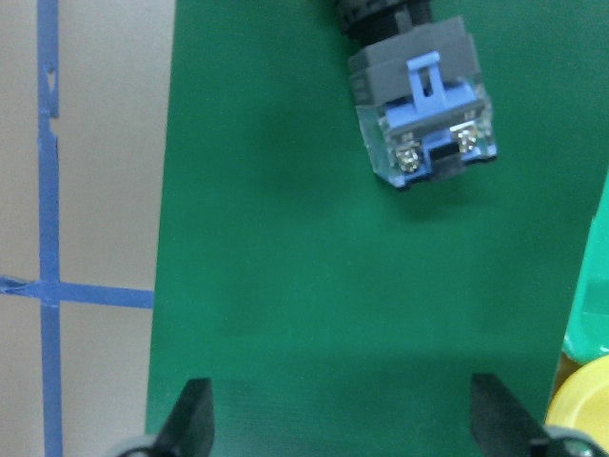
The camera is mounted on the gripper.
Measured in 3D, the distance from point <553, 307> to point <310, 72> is 12 cm.
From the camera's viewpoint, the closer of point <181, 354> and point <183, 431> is point <183, 431>.
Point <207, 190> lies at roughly 15 cm from the camera.
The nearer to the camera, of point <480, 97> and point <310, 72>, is point <480, 97>.
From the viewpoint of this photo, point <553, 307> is 16 cm away.
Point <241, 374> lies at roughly 16 cm from the camera.
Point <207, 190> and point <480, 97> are 9 cm apart.
